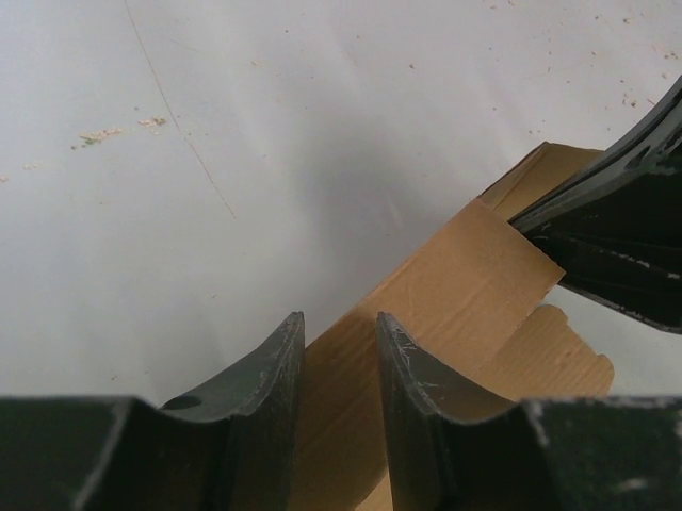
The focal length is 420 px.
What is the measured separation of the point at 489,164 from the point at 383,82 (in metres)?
0.104

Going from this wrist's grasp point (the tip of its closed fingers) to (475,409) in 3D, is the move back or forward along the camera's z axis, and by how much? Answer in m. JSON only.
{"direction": "back", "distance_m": 0.105}

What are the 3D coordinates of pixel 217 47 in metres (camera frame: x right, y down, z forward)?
(-0.096, -0.173, 0.310)

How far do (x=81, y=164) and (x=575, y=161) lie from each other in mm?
281

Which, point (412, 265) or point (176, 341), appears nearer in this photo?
point (412, 265)

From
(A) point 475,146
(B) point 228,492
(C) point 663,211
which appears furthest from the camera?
(A) point 475,146

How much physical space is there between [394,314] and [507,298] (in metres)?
0.046

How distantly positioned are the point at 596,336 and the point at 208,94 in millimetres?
310

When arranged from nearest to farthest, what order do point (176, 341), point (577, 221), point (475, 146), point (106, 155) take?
point (577, 221)
point (176, 341)
point (106, 155)
point (475, 146)

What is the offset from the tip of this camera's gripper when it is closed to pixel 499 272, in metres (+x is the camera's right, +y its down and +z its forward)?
(0.063, -0.019, 0.017)

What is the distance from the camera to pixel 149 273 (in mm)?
244

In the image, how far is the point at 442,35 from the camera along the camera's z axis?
1.158 ft

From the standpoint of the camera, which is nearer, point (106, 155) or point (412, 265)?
point (412, 265)

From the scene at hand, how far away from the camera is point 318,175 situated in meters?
0.283

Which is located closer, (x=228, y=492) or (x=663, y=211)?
(x=228, y=492)

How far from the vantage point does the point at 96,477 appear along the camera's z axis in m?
0.033

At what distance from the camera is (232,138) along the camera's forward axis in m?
0.284

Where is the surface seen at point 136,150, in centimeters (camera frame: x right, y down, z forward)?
(-13.6, -8.2, 27.1)

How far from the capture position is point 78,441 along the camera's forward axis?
3.5cm

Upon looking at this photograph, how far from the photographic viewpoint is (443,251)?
0.167 meters

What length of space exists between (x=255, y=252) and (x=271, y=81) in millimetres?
139

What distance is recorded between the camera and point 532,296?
16.4cm

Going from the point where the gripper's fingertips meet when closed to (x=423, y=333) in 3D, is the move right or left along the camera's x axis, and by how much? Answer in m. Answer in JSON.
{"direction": "right", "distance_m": 0.030}

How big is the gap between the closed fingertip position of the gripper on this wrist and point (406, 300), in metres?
0.027

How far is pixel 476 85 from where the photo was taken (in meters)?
0.338

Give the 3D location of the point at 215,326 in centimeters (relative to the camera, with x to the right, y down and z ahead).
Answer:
(-7.3, 2.8, 23.7)

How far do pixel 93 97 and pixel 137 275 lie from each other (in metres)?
0.137
